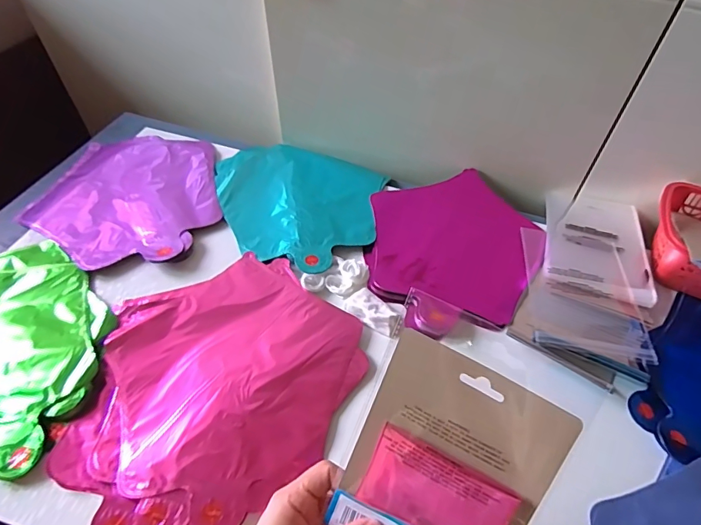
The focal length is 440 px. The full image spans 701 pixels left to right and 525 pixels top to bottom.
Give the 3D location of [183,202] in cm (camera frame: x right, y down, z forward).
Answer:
(-21.5, -7.9, 59.4)

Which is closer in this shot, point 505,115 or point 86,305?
point 86,305

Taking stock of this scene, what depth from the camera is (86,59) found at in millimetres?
966

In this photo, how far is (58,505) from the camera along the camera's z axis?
38.4 centimetres

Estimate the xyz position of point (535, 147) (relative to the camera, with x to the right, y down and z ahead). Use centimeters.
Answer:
(30.2, -18.7, 68.7)

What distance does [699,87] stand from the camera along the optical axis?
1.796 ft

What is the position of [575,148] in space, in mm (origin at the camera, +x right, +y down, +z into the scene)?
(351, -178, 654)

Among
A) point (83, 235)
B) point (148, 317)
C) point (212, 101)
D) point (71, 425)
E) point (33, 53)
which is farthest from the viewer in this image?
point (212, 101)

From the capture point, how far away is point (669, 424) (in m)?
0.413

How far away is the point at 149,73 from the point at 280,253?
830 millimetres

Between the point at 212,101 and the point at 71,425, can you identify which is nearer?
the point at 71,425

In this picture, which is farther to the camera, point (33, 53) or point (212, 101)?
point (212, 101)

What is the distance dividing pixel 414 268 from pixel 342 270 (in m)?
0.086

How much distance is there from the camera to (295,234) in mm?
555

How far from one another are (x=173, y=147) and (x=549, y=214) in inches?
21.76

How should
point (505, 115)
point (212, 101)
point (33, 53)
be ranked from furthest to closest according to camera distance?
1. point (212, 101)
2. point (33, 53)
3. point (505, 115)

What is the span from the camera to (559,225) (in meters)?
0.575

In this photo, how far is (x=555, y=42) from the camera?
0.635 m

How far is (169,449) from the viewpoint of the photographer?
0.398 metres

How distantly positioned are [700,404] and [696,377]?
32mm

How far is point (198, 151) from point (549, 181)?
0.543 metres

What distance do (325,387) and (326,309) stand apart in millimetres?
90

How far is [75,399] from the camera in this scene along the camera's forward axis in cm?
43.0
